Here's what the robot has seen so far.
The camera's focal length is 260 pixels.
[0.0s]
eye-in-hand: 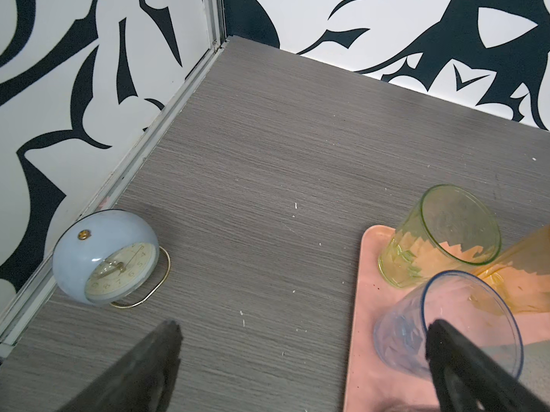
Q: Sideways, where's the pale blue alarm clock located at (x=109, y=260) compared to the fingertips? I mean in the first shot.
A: Left 0.183 metres.
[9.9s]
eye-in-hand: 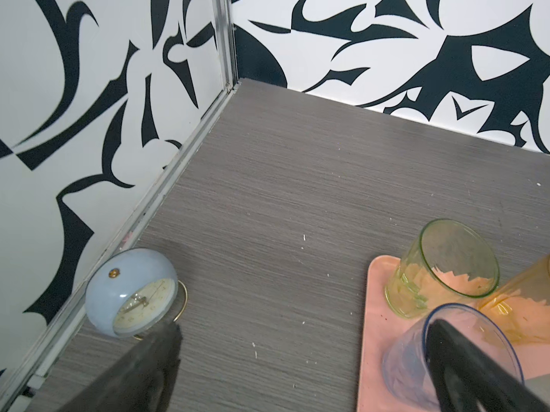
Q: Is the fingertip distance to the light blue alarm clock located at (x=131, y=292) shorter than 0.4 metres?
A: Yes.
